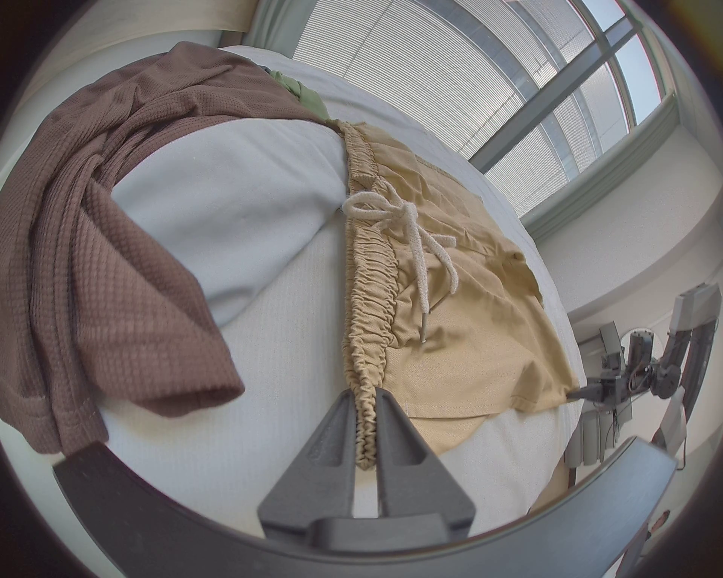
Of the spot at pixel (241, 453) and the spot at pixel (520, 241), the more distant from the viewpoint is the spot at pixel (520, 241).
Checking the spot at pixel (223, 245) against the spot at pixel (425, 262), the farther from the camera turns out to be the spot at pixel (425, 262).
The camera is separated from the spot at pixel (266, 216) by 9.8cm.
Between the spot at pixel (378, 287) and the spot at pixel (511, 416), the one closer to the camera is the spot at pixel (378, 287).
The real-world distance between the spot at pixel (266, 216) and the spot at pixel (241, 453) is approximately 11.8cm.
